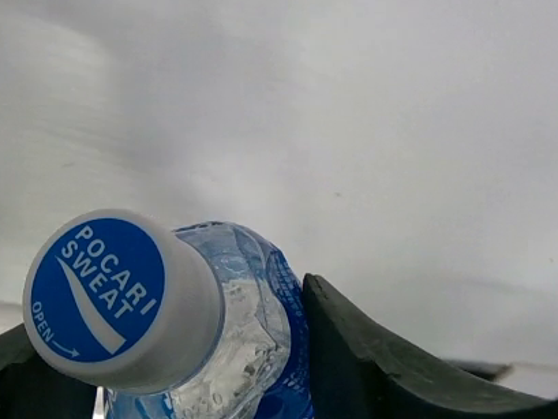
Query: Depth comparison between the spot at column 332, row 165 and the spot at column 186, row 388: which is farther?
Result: the spot at column 332, row 165
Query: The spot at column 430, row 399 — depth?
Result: 6.7 centimeters
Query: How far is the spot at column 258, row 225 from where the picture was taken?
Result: 27.0 centimeters
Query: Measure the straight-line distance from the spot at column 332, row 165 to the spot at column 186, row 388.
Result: 16.5 centimeters
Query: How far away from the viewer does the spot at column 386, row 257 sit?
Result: 31.1 centimeters
